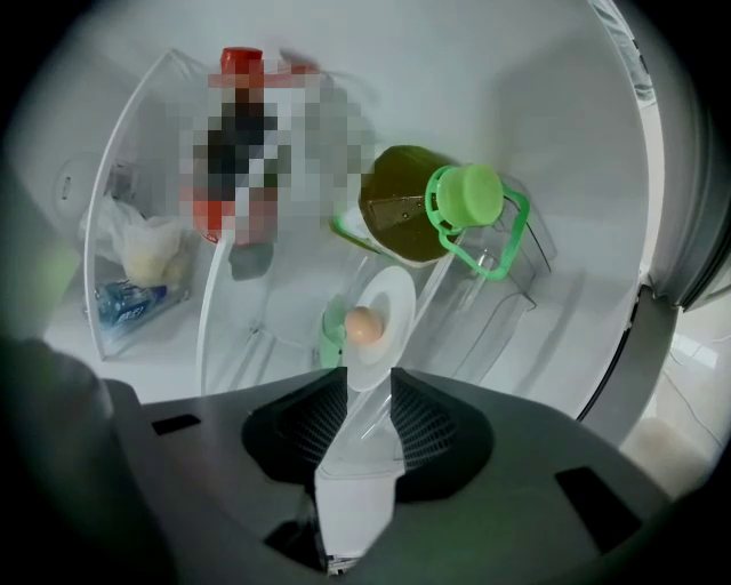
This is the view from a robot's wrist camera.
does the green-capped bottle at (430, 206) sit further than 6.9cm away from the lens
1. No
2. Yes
2. Yes
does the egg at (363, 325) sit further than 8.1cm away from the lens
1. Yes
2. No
1. Yes
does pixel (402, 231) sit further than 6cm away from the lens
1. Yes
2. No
1. Yes
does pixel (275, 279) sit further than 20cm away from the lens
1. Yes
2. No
1. Yes
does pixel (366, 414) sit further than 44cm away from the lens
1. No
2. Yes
1. No
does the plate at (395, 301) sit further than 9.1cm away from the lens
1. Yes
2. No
1. Yes
